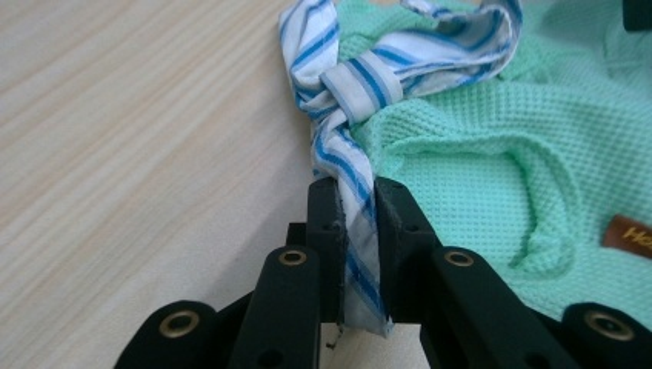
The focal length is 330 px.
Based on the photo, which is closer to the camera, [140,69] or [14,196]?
[14,196]

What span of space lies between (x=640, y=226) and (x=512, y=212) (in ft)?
0.115

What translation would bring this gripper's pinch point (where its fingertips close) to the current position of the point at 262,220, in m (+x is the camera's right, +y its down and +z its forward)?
(-0.034, 0.006, 0.013)

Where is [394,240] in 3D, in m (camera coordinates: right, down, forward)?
(0.015, 0.013, 0.076)

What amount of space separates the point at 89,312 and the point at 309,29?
0.125m

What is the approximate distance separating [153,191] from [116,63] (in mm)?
69

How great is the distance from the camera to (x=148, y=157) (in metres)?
0.134

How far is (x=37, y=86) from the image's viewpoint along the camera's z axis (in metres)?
0.146

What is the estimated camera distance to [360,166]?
9.6 cm

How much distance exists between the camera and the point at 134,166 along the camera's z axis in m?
0.133

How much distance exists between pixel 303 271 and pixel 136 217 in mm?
89

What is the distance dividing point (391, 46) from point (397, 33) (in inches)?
0.46

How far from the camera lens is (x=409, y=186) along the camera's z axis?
114 mm

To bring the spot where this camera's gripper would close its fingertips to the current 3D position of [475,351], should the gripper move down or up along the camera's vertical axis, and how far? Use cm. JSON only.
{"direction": "down", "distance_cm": 1.8}

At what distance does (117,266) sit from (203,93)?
78 millimetres

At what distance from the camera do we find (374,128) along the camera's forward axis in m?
0.105

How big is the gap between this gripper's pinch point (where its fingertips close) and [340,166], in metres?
0.022

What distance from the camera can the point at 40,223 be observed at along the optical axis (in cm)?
12.3

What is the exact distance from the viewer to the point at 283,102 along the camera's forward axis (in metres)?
0.147

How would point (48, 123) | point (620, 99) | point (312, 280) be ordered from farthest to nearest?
point (48, 123) > point (620, 99) > point (312, 280)

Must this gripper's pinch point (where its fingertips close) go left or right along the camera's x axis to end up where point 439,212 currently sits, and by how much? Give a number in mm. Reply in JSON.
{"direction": "right", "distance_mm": 27}

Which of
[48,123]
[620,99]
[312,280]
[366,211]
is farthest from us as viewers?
[48,123]

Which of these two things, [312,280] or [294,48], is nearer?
[312,280]

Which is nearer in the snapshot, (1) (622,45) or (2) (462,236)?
(2) (462,236)

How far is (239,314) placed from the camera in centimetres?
6.5

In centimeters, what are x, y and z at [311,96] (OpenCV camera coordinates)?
(-0.5, -3.1, 11.7)

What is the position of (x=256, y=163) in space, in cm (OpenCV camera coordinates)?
(-2.8, -0.8, 13.5)
